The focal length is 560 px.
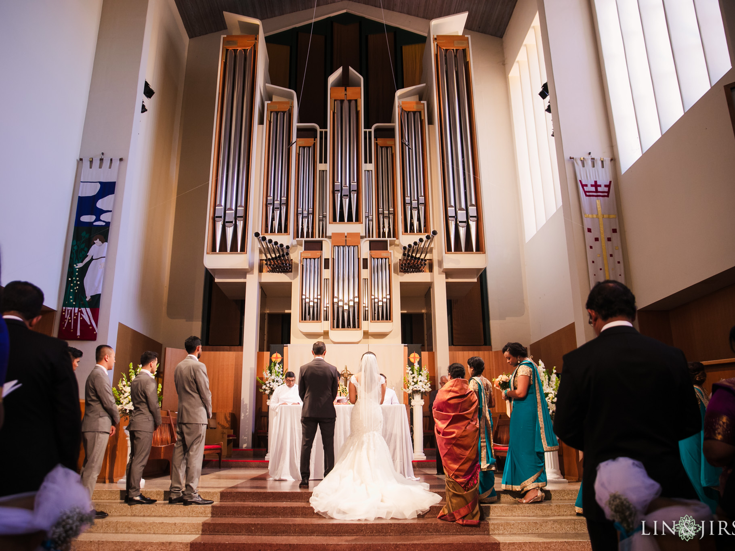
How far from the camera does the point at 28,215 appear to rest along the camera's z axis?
6.88 meters

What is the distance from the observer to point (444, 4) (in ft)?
37.7

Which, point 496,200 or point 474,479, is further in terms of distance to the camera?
point 496,200

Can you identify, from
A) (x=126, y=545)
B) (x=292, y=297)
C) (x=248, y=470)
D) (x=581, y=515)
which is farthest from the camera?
(x=292, y=297)

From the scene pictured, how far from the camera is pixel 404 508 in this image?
4.42 m

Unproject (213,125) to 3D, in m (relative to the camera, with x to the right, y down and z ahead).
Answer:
(-3.19, -3.09, 11.38)

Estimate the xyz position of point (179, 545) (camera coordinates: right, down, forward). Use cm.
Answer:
(-131, 189, 385)

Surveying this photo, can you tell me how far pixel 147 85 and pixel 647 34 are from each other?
7487 mm

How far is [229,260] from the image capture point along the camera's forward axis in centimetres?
910

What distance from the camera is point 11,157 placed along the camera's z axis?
6.39m

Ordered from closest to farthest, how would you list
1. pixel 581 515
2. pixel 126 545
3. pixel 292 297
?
1. pixel 126 545
2. pixel 581 515
3. pixel 292 297

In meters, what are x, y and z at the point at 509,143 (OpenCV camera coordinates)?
(2.89, -2.71, 11.45)

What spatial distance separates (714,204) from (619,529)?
15.2 feet

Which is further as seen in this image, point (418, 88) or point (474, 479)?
point (418, 88)

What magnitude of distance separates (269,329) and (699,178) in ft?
25.2

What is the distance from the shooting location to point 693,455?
389 centimetres

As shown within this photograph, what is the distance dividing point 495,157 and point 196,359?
27.3ft

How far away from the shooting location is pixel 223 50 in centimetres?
1020

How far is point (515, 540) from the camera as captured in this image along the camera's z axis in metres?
3.96

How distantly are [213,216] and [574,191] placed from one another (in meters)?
5.68

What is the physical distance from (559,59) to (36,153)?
24.0ft

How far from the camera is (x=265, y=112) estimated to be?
10264 millimetres

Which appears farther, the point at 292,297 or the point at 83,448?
the point at 292,297
